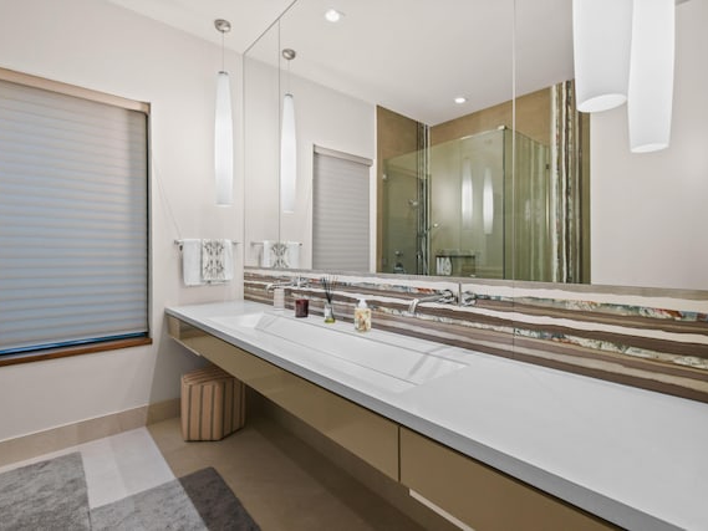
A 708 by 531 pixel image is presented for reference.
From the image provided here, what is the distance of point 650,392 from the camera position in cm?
92

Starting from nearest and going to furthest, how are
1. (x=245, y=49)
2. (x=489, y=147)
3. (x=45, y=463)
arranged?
(x=489, y=147) → (x=45, y=463) → (x=245, y=49)

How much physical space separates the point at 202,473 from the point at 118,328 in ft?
3.27

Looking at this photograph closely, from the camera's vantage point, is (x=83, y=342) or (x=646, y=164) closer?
(x=646, y=164)

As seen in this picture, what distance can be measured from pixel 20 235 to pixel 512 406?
7.81 feet

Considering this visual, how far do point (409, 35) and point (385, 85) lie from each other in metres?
0.23

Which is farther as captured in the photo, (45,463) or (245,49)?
(245,49)

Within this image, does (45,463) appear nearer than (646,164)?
No

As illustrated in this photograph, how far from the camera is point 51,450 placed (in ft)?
6.74

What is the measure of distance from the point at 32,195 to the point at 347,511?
7.23 feet

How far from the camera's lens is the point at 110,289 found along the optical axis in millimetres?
2226

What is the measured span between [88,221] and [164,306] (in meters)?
0.64

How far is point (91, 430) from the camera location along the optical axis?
2.17 meters

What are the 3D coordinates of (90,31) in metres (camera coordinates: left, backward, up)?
(1.45, -2.10, 1.29)

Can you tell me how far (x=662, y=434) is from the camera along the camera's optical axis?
69 cm

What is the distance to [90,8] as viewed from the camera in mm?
2098

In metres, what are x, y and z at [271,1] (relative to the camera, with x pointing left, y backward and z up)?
(0.46, -2.11, 1.48)

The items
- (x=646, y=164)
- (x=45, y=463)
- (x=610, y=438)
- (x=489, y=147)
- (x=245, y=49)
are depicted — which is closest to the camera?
(x=610, y=438)

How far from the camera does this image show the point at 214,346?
1.77 m

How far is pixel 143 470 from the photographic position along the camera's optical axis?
1908mm

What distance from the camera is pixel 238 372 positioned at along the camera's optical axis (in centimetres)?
156

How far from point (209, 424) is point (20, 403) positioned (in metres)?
0.93

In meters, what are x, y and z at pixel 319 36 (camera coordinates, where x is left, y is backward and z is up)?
(0.19, -2.08, 1.27)
